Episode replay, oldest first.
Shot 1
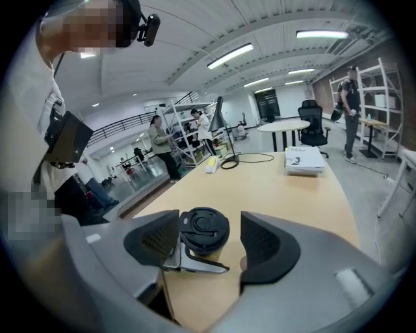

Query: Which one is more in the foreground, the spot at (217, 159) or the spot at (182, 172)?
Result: spot at (217, 159)
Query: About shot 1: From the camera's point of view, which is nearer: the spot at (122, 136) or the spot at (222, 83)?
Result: spot at (222, 83)
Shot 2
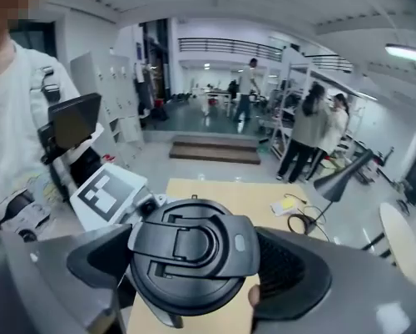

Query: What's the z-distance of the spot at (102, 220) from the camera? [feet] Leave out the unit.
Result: 0.3
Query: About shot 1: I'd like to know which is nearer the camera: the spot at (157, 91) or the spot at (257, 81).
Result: spot at (157, 91)
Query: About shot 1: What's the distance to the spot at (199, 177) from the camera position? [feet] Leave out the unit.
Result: 2.4
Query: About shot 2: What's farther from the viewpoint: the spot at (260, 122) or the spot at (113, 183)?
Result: spot at (260, 122)
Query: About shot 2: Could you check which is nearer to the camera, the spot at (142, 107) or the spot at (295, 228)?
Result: spot at (295, 228)
